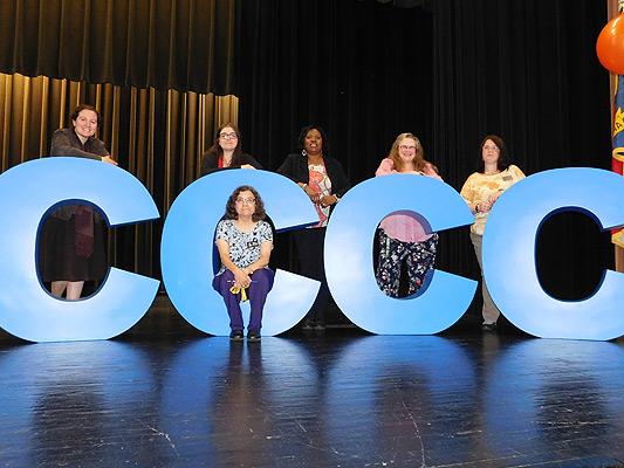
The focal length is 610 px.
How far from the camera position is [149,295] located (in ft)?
9.63

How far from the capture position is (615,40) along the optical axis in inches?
126

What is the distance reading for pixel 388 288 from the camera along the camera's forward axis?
353cm

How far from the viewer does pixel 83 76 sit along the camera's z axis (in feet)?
18.9

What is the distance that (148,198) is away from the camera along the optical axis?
2.97 meters

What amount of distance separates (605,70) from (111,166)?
3436 millimetres

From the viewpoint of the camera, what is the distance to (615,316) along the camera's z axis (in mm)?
3000

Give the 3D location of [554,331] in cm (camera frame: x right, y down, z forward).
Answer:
(123, 50, 308)

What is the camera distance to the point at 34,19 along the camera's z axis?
570 centimetres

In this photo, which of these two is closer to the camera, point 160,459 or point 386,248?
point 160,459

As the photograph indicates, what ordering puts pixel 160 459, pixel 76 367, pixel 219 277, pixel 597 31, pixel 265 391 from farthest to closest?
pixel 597 31
pixel 219 277
pixel 76 367
pixel 265 391
pixel 160 459

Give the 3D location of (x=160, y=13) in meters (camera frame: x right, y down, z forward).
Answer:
(-1.53, -2.24, 6.18)

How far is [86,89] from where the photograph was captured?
6280 mm

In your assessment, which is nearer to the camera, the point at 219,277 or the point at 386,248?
the point at 219,277

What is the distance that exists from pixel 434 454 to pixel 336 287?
1837 mm

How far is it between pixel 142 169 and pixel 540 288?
15.0 ft

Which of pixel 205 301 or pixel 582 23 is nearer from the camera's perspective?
pixel 205 301

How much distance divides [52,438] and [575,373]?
67.1 inches

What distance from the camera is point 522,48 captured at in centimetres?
480

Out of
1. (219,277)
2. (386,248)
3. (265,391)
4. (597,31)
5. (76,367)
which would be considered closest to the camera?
(265,391)

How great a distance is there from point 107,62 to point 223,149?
3.08 metres

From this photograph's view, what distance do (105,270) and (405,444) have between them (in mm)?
2309

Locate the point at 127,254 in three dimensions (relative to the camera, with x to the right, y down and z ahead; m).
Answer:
(-1.92, 0.21, 6.34)
